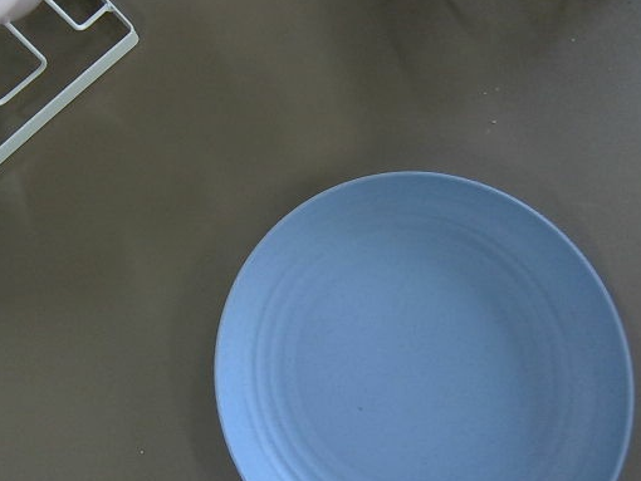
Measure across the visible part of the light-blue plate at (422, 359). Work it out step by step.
True size ≈ 22.7 cm
Edges: (218, 344), (626, 344)
Size in pixels = 626 - 218 = 408 px
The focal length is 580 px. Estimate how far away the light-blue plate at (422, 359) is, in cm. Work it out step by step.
Distance from the camera = focal length × true size / size in pixels = 580 × 22.7 / 408 = 32.3 cm
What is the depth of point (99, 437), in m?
0.348
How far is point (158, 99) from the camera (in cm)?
38.3
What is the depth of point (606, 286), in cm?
35.0
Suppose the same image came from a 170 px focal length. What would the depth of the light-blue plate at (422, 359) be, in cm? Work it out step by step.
Distance from the camera = focal length × true size / size in pixels = 170 × 22.7 / 408 = 9.5 cm
